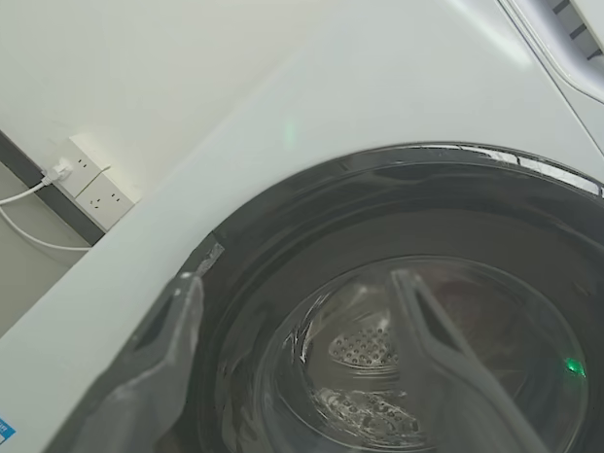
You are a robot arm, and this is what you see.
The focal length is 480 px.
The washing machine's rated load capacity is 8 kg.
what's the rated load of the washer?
8 kg
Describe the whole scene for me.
A white front-loading washing machine fills most of the view, tilted in the frame, with a dark round door and a perforated metal drum visible through the glass. Two grey gripper fingers reach in from the bottom edge in front of the door. At the left, a white plug and cable are connected to sockets on the wall.
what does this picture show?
A gripper in front of the round, dark-rimmed door of a white washing machine, with wall sockets off to the left.
Depth check: which is nearer the camera, the wall socket at (x=92, y=185) or the surface at (x=88, y=312)?
surface at (x=88, y=312)
